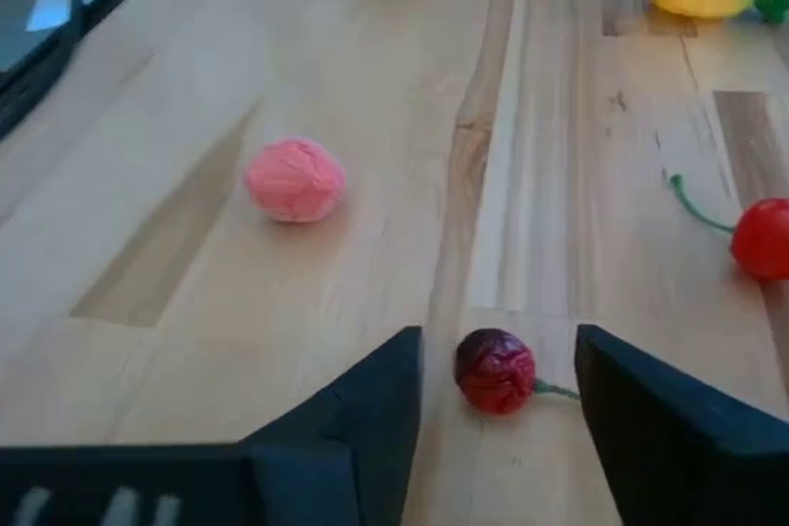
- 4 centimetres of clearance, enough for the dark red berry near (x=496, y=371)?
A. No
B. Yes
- B
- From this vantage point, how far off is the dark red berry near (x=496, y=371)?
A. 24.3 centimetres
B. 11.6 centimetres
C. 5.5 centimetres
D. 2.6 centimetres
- B
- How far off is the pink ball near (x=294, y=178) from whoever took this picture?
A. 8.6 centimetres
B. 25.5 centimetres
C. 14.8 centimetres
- C
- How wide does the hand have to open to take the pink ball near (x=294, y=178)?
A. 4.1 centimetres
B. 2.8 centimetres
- B
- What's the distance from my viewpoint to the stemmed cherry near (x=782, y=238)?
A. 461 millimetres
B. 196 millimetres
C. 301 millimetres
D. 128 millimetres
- D
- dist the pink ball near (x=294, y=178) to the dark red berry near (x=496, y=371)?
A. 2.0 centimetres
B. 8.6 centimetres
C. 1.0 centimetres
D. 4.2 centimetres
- B
